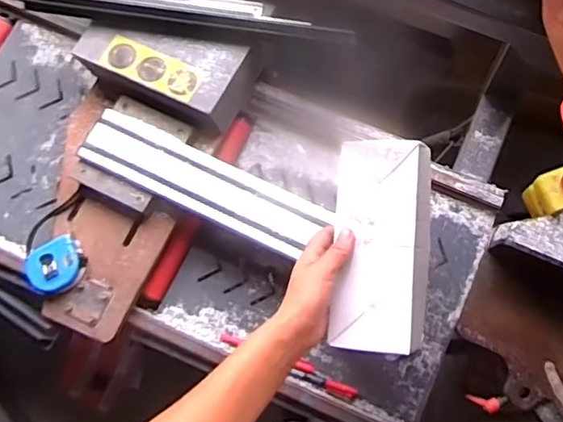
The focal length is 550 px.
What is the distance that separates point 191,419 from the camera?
518 millimetres

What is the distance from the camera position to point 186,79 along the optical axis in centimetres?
78.6

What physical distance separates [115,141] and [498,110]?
0.574 metres

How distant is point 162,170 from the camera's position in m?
0.783

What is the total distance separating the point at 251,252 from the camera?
0.856 metres

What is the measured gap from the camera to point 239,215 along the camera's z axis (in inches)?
29.84

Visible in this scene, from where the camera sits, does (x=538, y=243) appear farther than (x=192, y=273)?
No

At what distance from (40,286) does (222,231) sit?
24.2 centimetres

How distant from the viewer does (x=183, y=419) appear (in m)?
0.518

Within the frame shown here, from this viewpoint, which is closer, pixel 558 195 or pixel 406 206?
pixel 406 206

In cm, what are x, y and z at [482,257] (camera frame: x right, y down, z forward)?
(29.6, 7.0, 77.9)

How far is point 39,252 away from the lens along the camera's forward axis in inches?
32.09

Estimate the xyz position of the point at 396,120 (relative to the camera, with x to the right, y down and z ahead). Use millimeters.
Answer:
(244, -191, 1133)

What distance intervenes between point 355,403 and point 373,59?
642 mm

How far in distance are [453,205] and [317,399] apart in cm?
33.4

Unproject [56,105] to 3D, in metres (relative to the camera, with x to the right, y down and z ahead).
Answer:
(-0.344, -0.169, 0.935)

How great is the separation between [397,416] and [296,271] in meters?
0.311

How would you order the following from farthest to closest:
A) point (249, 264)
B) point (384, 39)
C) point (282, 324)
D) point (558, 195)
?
point (384, 39), point (249, 264), point (558, 195), point (282, 324)

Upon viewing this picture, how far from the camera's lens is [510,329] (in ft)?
2.480

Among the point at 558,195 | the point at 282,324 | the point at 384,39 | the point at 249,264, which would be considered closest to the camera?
the point at 282,324

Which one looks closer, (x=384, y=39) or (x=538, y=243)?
(x=538, y=243)

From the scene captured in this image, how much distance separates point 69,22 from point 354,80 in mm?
501

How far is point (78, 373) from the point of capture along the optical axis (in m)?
1.521
